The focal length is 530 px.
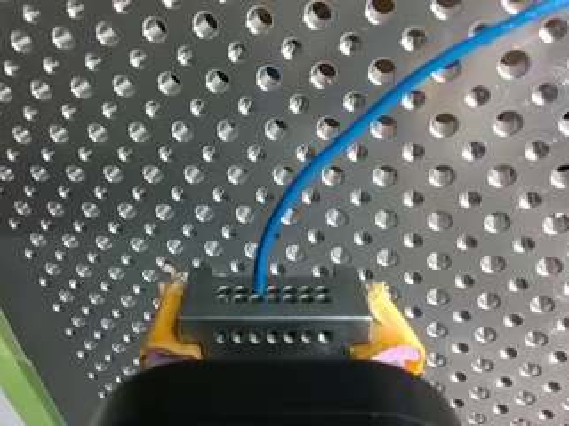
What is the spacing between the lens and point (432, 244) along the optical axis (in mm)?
218

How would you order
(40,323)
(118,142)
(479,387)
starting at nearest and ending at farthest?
(118,142)
(479,387)
(40,323)

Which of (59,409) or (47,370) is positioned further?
(59,409)

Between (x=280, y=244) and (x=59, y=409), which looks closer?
(x=280, y=244)

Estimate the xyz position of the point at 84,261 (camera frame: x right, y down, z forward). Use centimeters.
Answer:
(-10.6, 2.6, 27.9)

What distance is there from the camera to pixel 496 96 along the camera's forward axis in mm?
179

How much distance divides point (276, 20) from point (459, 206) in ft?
0.31

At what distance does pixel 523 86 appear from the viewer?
0.18 metres

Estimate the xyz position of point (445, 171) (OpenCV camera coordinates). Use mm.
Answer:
(59, -15, 201)

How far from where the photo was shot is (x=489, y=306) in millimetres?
230

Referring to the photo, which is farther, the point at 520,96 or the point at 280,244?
the point at 280,244

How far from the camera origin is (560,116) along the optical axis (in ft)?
0.58

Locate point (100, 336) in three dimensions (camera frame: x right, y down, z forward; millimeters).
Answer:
(-111, 74, 317)

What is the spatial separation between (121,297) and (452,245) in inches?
6.88

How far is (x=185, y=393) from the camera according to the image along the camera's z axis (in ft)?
0.25

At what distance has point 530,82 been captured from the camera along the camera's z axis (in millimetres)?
174

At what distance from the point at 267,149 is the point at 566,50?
105 mm

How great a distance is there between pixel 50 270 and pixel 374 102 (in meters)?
0.20

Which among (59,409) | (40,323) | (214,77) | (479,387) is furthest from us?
(59,409)

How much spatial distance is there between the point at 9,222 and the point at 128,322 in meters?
0.08

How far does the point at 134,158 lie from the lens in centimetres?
23.2

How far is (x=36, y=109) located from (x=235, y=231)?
0.332ft

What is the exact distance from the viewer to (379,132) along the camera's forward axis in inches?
7.77
